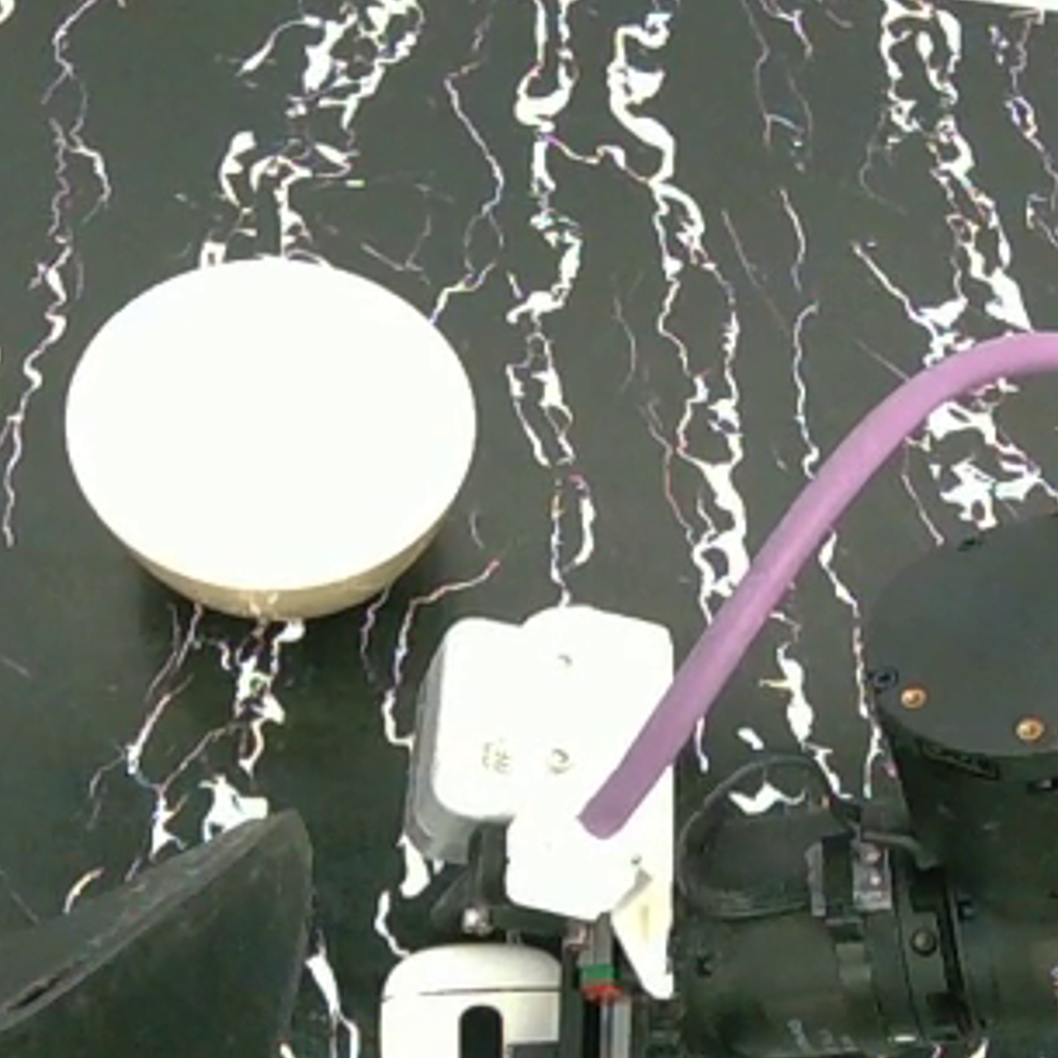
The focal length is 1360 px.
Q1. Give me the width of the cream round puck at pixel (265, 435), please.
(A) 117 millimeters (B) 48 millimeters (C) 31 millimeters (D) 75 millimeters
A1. A

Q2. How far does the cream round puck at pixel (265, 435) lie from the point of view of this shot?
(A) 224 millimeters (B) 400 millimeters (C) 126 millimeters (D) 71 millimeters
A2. B

